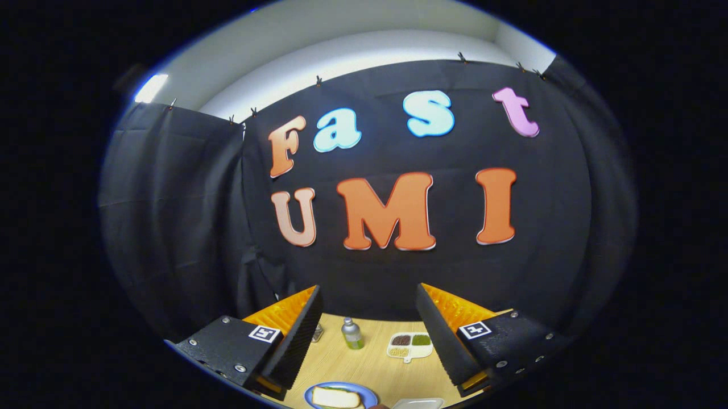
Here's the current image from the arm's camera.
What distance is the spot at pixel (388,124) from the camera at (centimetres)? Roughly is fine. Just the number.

66

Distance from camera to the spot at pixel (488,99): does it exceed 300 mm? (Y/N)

Y

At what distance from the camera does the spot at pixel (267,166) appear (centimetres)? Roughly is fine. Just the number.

98

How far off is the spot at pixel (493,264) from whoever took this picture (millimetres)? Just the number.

569

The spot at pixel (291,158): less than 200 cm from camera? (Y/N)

Y

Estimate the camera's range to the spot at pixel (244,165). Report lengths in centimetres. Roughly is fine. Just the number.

108

